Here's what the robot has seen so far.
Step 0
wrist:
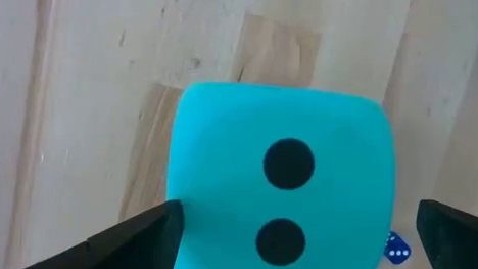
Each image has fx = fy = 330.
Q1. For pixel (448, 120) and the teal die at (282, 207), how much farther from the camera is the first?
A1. From the camera, pixel (448, 120) is more distant than the teal die at (282, 207) by 0.076 m.

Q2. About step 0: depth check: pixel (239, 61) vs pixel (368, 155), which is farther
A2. Out of pixel (239, 61) and pixel (368, 155), the one further from the camera is pixel (239, 61).

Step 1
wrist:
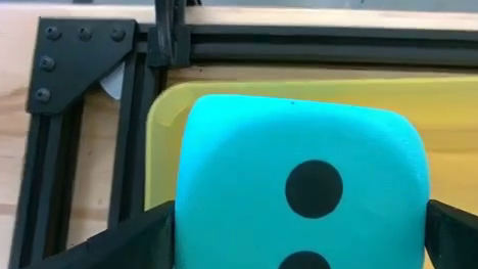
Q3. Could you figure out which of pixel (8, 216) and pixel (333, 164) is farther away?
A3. Of pixel (8, 216) and pixel (333, 164), the camera is farther from pixel (8, 216).

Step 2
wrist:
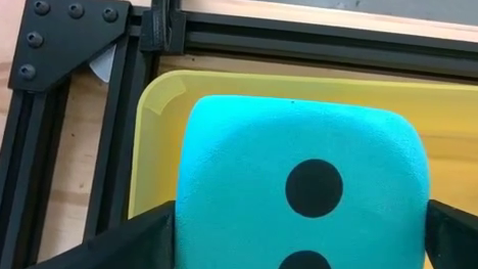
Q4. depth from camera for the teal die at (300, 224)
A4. Seen from the camera, the teal die at (300, 224) lies at a depth of 0.093 m.

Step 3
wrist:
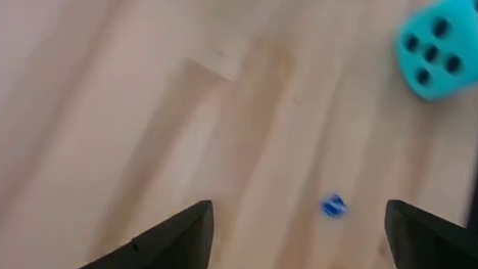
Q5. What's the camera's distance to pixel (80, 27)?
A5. The camera sees pixel (80, 27) at a depth of 0.244 m.

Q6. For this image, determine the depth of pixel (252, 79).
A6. Looking through the camera, pixel (252, 79) is about 0.274 m away.

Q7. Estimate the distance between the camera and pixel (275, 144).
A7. Pixel (275, 144) lies at roughly 0.270 m from the camera.

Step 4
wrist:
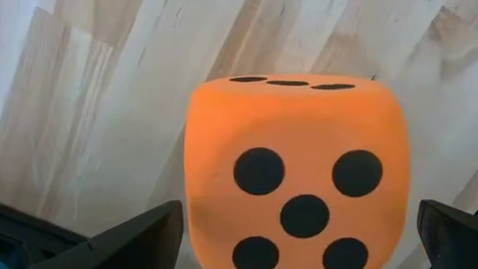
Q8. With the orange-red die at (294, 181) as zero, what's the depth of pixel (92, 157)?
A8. Compared with the orange-red die at (294, 181), pixel (92, 157) is farther from the lens by 0.088 m.

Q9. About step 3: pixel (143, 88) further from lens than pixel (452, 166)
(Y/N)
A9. N

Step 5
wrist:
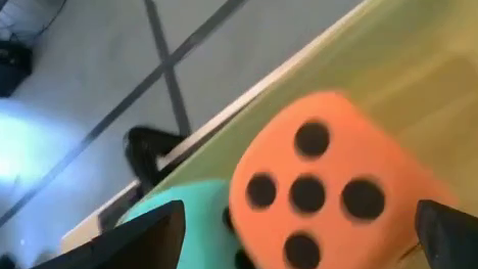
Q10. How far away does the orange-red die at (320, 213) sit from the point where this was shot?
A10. The scene depth at the orange-red die at (320, 213) is 0.123 m.

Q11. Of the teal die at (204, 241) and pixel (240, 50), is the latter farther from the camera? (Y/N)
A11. Y

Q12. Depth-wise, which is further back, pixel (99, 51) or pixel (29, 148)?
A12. Of pixel (99, 51) and pixel (29, 148), the camera is farther from pixel (29, 148).

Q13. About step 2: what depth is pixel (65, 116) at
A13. The distance between the lens and pixel (65, 116) is 0.219 m.

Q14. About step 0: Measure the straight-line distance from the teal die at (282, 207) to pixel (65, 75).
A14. In the real scene, the teal die at (282, 207) and pixel (65, 75) are separated by 0.140 m, point to point.

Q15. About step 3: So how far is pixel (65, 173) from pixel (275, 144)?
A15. As the crow flies, pixel (65, 173) to pixel (275, 144) is 0.150 m.

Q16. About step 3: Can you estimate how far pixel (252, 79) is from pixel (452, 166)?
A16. From pixel (452, 166) to pixel (252, 79) it is 0.228 m.

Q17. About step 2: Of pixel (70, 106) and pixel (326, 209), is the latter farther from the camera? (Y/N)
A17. N

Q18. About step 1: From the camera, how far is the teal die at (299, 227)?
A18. From the lens, the teal die at (299, 227) is about 0.094 m away.

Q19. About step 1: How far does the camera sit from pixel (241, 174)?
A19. Pixel (241, 174) appears at a camera distance of 0.096 m.

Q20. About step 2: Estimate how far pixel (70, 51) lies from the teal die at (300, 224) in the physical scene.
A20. From the teal die at (300, 224) to pixel (70, 51) it is 0.174 m.

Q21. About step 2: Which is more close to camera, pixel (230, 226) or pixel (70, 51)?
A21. Of pixel (230, 226) and pixel (70, 51), the one in front from the camera's view is pixel (230, 226).

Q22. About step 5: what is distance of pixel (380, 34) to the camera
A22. Pixel (380, 34) is at a depth of 0.165 m.

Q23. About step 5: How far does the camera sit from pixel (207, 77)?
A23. Pixel (207, 77) is at a depth of 1.542 m.

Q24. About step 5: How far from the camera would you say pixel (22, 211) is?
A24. The depth of pixel (22, 211) is 2.389 m.

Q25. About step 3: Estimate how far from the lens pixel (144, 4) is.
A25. From the lens, pixel (144, 4) is about 0.260 m away.

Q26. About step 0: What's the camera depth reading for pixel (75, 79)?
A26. Pixel (75, 79) appears at a camera distance of 0.183 m.

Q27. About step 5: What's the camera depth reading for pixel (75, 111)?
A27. Relative to the camera, pixel (75, 111) sits at a depth of 2.229 m.

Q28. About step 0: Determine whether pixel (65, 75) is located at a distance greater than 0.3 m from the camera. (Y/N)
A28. N

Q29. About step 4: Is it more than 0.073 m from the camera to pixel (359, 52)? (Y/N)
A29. Y

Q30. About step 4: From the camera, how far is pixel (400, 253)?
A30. Along the camera's viewing axis, pixel (400, 253) is 0.205 m out.

